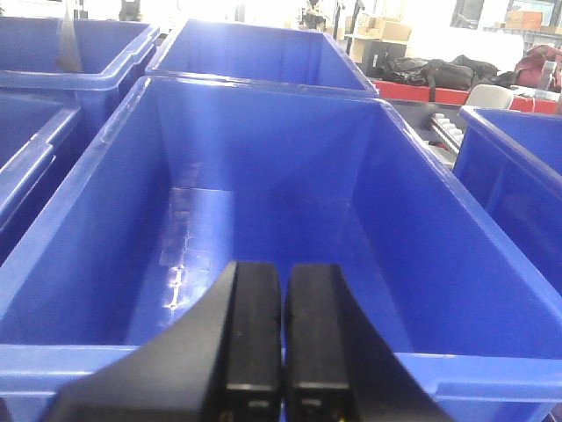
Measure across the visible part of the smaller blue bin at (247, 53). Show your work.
Physical size ≈ 33.2 cm
Edge pixels: (162, 45), (354, 64)
Size in the image = √((354 - 162)² + (64 - 45)²) = 193 px
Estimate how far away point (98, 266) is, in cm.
38.2
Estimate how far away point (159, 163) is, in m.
0.603
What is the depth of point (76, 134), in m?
0.475
